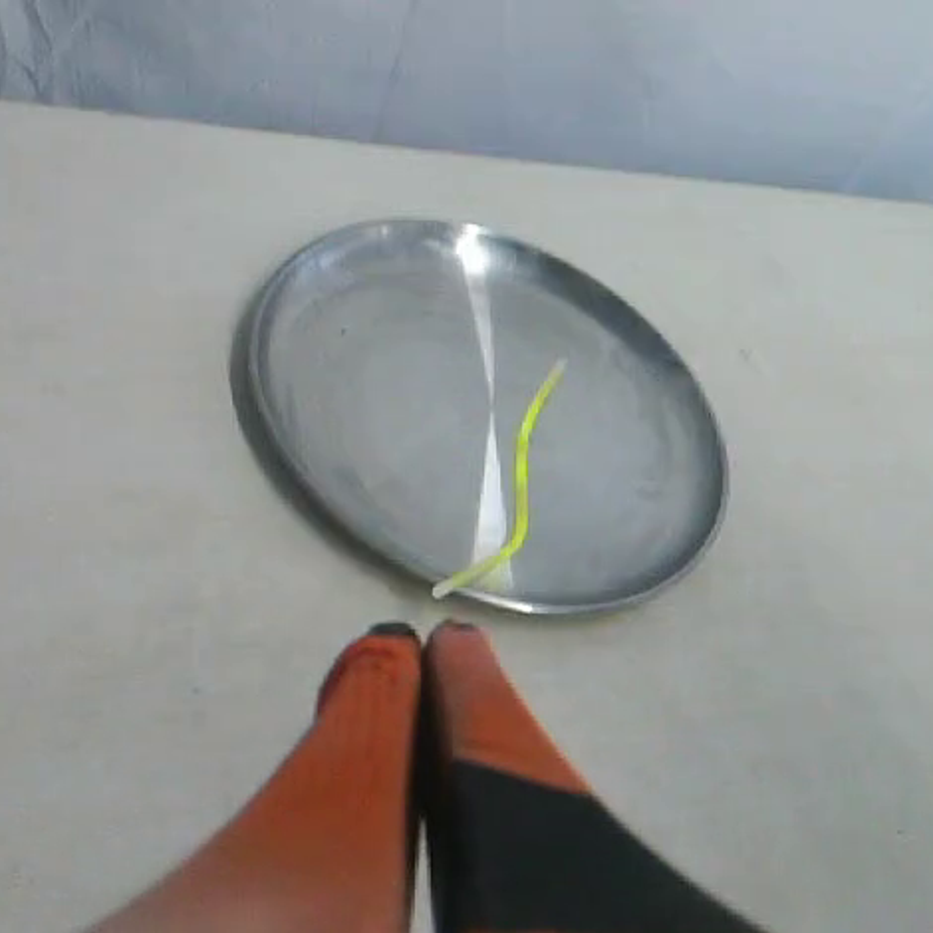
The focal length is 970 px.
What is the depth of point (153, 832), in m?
0.33
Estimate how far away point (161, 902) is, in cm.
6.3
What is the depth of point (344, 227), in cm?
53.5
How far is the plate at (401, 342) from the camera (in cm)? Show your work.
Real size ≈ 25.3 cm
Opposite edges: (260, 294), (710, 539)
Size in pixels = √((710 - 260)² + (539 - 294)²) = 512 px
Distance from the camera = focal length × real size / size in pixels = 970 × 25.3 / 512 = 47.9 cm
